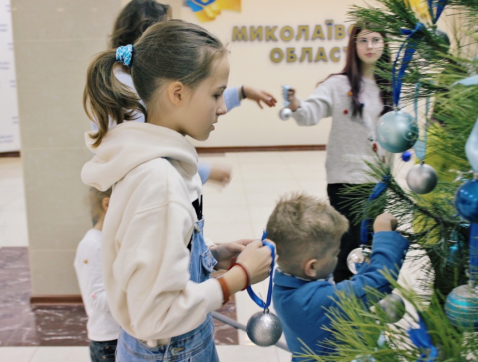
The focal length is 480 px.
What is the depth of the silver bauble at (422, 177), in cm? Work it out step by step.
Edges: (406, 179), (437, 179)
Real span ≈ 4.5 cm
Span in the image = 437 − 406 = 31 px
Depth = focal length × real span ÷ span in the image = 480 × 4.5 ÷ 31 = 69.7 cm
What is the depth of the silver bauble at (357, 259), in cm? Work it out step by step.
Edges: (348, 268), (370, 248)
Real span ≈ 5.8 cm
Span in the image = √((370 − 348)² + (268 − 248)²) = 30 px
Depth = focal length × real span ÷ span in the image = 480 × 5.8 ÷ 30 = 92.8 cm
